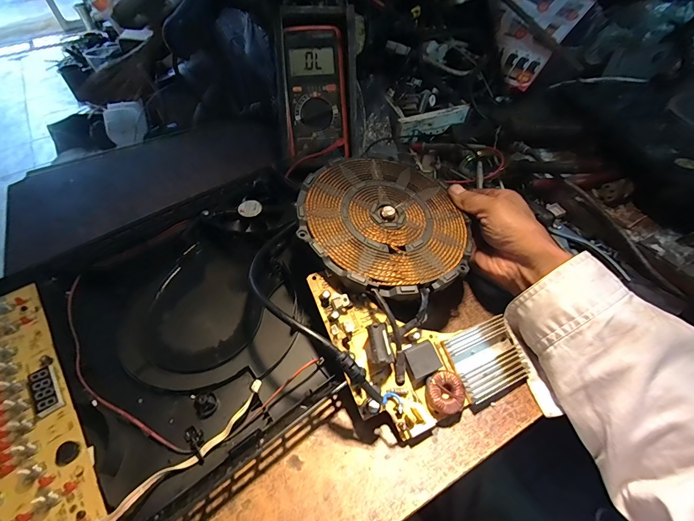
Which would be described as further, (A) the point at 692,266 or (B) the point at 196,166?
(B) the point at 196,166

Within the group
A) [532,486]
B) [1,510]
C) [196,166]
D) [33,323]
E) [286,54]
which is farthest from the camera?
[532,486]

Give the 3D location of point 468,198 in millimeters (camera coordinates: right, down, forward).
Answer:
(131, -67, 373)

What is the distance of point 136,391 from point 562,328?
382mm

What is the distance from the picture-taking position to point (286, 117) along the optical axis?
1.583 ft

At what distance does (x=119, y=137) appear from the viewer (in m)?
1.692

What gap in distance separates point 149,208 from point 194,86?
164.0 centimetres

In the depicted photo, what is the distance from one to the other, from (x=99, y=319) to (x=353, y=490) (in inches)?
12.03

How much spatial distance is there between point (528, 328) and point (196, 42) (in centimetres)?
194.0

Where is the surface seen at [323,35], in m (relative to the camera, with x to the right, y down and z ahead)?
(-0.033, -0.309, 0.476)

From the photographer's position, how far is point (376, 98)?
0.610 metres

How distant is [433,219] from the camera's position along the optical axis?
0.369 metres

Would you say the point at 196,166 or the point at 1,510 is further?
the point at 196,166

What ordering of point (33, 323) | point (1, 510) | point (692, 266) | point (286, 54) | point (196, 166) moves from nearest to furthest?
point (1, 510) → point (33, 323) → point (692, 266) → point (286, 54) → point (196, 166)

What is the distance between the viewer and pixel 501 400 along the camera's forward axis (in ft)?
1.053

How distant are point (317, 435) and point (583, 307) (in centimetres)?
25.2

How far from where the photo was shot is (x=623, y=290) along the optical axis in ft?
0.997

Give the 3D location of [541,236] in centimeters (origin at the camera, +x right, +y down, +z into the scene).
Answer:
(18.1, -2.2, 32.1)

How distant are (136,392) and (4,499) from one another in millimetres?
100

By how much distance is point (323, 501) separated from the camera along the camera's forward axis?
266mm

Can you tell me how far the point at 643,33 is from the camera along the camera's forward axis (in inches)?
26.03

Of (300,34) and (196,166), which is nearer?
(300,34)

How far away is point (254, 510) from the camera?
26.1 cm
